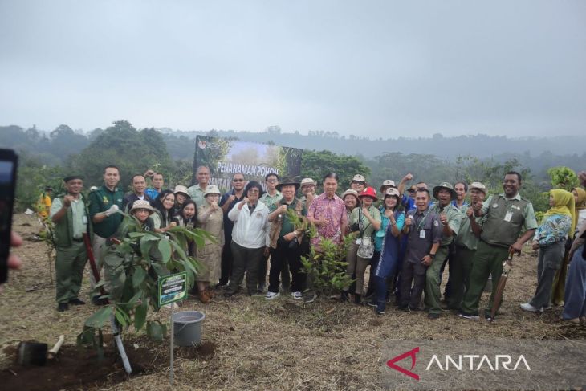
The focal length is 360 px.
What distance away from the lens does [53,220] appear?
4.62m

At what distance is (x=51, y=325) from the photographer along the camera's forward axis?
14.3 ft

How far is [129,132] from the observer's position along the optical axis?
4250 centimetres

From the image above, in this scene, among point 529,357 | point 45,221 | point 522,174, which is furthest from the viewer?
point 522,174

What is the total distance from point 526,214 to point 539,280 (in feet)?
4.11

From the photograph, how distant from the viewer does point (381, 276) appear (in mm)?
5109

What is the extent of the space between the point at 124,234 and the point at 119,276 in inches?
15.9

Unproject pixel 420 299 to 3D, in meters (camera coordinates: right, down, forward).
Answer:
(1.90, 1.56, 5.37)

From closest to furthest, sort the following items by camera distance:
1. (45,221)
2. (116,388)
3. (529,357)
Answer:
(116,388), (529,357), (45,221)

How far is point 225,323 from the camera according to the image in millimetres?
4586

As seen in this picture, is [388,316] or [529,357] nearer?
[529,357]

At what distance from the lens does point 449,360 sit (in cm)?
366

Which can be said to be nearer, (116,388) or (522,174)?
(116,388)

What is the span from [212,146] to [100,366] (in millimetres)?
10691

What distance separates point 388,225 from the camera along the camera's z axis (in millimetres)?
5203

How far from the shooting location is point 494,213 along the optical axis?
4.82m

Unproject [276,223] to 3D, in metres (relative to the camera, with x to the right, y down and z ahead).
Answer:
(-0.25, 0.43, 5.48)

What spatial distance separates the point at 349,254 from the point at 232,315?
75.3 inches

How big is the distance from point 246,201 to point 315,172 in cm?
2501

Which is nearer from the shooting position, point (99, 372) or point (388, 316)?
point (99, 372)

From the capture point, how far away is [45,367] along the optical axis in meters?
3.30

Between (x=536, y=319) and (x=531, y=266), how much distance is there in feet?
14.6

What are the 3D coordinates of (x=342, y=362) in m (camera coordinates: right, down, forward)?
(0.50, 1.69, 3.62)
